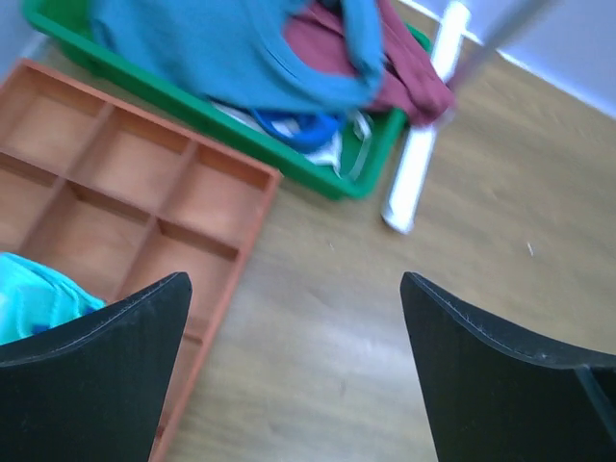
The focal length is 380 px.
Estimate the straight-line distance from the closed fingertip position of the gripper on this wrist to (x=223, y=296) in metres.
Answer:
0.202

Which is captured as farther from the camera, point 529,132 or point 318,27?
point 529,132

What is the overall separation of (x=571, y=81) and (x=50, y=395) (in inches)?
29.68

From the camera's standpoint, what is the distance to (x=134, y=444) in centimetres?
10.5

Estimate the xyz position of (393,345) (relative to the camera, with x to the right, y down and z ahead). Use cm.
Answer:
(9.1, 12.0, 41.3)

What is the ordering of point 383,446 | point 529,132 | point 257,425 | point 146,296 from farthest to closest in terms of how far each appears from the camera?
point 529,132 > point 383,446 > point 257,425 > point 146,296

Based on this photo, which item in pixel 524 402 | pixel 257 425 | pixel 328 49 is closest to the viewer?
pixel 524 402

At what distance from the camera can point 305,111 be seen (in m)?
0.400

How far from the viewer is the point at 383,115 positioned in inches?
17.72

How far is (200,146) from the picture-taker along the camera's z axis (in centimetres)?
37.2

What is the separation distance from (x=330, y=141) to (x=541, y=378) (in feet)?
1.266

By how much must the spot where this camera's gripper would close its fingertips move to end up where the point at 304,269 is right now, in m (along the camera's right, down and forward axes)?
(0.000, 0.018, 0.260)

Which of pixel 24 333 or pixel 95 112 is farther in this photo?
pixel 95 112

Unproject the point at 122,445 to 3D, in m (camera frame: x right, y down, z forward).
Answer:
(-0.050, 0.055, 0.099)

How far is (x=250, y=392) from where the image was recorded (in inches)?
14.29

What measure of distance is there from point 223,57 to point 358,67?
0.471 feet

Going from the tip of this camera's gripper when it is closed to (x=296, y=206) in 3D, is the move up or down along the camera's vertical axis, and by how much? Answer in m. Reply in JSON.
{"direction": "up", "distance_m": 0.052}

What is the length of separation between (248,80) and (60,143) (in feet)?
0.638

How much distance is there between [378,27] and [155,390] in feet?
1.362

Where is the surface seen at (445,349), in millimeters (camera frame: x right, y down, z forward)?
(37, 32, 104)

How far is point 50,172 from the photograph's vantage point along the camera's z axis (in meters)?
0.322

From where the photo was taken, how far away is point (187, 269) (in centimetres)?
37.4

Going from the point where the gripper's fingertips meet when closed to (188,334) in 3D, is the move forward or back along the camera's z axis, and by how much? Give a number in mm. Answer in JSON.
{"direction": "forward", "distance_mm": 181}

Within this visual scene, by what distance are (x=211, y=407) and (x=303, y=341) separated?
0.107 metres

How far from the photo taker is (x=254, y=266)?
1.301ft

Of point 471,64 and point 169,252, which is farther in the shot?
point 471,64

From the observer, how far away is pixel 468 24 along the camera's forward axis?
0.571 m
